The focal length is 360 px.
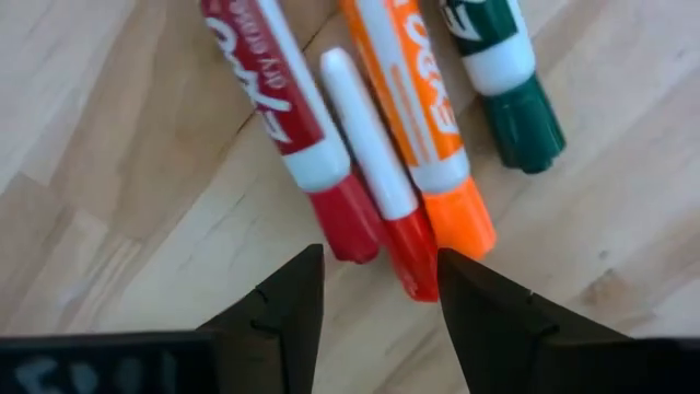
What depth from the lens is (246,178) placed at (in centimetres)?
11.2

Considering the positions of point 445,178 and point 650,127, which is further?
point 650,127

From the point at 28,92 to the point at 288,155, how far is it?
72mm

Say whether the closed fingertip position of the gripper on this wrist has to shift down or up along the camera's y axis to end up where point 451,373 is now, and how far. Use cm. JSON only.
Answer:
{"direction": "down", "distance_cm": 6.2}

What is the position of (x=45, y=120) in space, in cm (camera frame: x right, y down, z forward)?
(-8.5, -2.2, 9.7)

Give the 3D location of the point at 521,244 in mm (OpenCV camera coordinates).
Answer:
(67, 17, 140)

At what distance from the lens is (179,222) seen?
11.5 cm

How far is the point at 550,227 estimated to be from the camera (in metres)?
0.138

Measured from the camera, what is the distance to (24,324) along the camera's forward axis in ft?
0.401

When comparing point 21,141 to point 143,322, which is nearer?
point 21,141

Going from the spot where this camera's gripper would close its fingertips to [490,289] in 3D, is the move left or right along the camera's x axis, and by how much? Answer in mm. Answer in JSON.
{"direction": "right", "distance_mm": 20}

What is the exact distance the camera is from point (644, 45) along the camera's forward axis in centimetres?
11.3

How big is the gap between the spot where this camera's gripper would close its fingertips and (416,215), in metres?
0.017

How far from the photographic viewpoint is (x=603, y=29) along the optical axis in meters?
0.109

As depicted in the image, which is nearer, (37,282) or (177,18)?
(177,18)

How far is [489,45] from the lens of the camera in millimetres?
91

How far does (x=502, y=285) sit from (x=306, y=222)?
2.62 inches

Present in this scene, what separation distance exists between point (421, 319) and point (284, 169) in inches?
3.38

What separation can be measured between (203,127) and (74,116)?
3.4 centimetres

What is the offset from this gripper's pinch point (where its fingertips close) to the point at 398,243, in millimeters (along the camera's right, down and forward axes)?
(4, -6, 2)

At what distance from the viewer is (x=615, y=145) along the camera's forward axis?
0.127 m

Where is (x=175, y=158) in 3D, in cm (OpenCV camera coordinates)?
(-5.4, -1.3, 10.7)

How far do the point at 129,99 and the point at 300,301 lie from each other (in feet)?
0.248

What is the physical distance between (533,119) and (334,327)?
0.104 m

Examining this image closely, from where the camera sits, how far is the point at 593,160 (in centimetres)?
12.8
